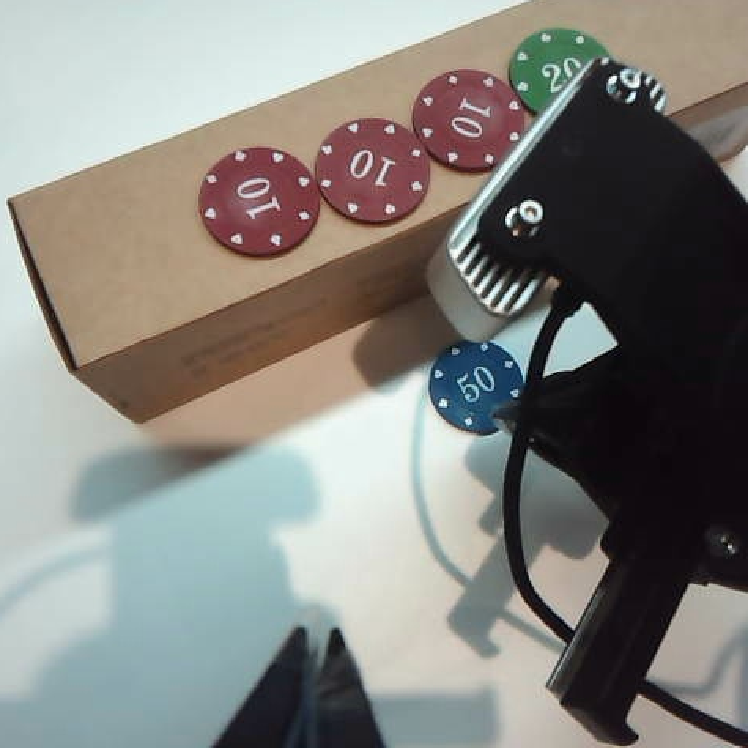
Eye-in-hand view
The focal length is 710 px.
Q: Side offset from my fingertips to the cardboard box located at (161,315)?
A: Left by 0.061 m
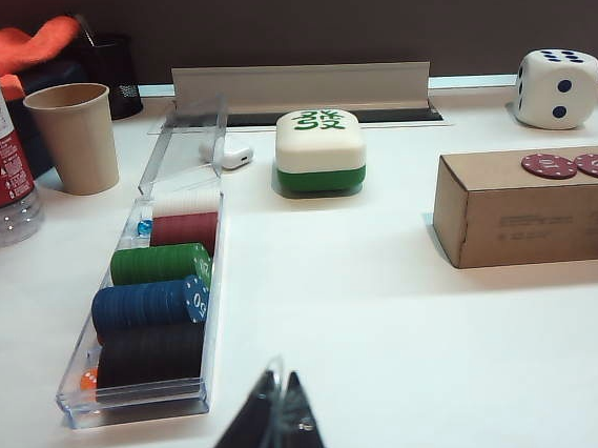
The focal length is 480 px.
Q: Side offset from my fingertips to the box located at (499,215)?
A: Right by 0.133 m
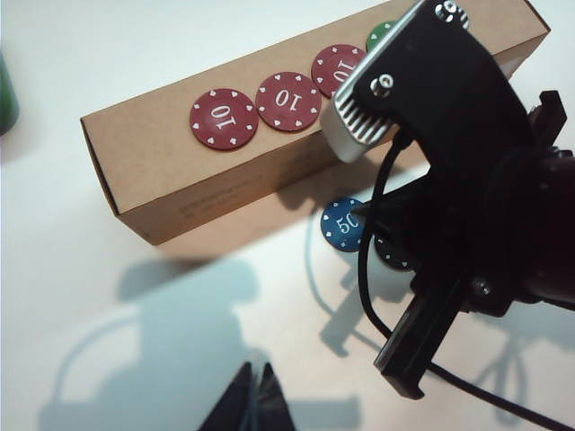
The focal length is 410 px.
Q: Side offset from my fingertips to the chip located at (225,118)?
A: Left by 0.032 m
